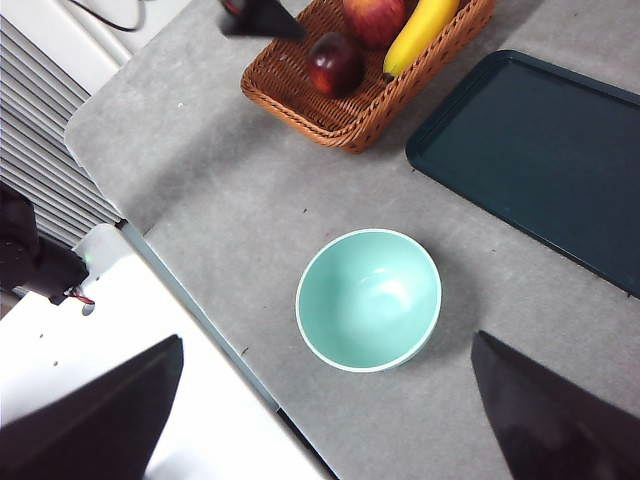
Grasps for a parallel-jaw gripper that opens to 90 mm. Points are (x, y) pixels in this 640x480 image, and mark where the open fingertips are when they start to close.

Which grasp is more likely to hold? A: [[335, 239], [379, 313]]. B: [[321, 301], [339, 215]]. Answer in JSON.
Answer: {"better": "A", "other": "finger_hits_object"}

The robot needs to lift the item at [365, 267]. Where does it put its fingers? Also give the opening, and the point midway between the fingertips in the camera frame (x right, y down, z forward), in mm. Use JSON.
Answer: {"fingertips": [[381, 314], [403, 223]], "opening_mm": 86, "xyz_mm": [56, 25, 392]}

